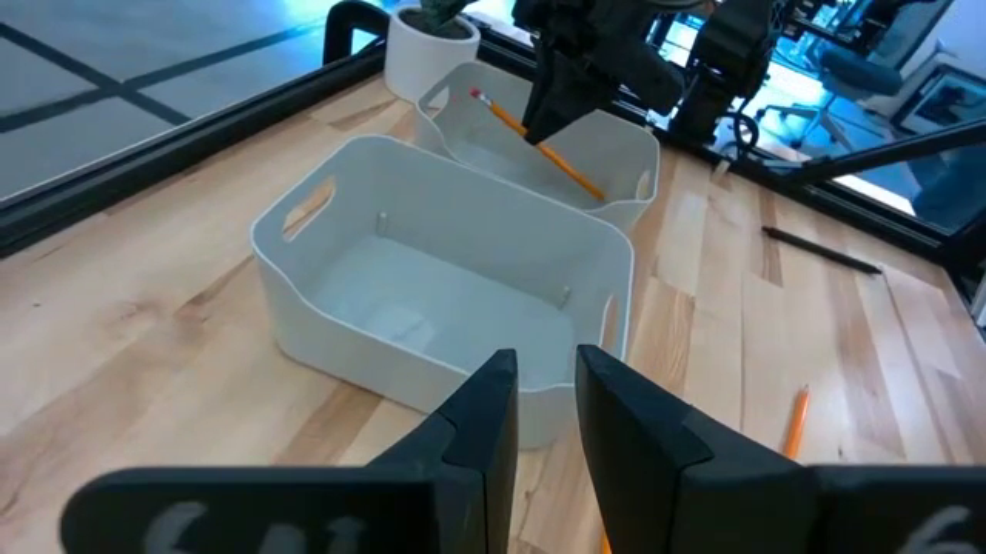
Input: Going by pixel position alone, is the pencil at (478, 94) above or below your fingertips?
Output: above
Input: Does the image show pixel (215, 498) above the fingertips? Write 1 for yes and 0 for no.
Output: 0
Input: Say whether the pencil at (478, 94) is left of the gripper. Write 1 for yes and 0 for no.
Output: 1
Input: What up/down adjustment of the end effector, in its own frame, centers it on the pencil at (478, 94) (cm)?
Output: 6.1 up
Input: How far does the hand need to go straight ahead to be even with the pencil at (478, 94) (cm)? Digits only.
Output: 41.4
